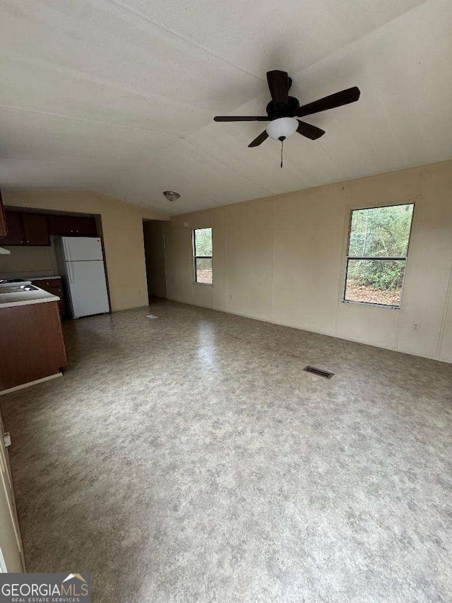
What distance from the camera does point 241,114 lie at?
232 cm

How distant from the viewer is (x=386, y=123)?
2281 mm

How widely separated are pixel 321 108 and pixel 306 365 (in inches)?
104

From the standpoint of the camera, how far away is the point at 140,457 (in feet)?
5.82

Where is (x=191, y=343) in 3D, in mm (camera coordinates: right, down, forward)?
(-569, 690, 3932)

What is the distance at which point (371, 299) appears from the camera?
3666 millimetres

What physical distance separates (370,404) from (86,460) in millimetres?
2491

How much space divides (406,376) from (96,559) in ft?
10.6

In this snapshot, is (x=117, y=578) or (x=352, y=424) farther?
(x=352, y=424)

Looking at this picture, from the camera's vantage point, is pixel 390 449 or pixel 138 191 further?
pixel 138 191

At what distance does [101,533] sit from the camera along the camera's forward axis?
129 cm

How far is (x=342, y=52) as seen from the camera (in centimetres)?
162

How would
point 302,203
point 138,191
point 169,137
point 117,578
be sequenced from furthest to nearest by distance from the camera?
point 138,191 > point 302,203 > point 169,137 > point 117,578

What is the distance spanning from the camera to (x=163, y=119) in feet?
7.78

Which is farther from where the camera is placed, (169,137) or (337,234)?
(337,234)

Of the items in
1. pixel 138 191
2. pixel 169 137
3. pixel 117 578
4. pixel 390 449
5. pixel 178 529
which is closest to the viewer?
pixel 117 578

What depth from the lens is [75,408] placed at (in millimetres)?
2346

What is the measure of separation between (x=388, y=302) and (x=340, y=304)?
67cm

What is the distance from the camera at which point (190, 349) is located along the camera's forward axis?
3.70 m

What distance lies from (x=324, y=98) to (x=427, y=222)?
242cm

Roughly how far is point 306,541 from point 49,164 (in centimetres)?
445

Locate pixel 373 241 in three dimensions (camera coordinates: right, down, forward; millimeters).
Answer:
(2150, -876, 3523)

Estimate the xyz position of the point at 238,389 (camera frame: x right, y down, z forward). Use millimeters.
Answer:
(134, 955, 2611)
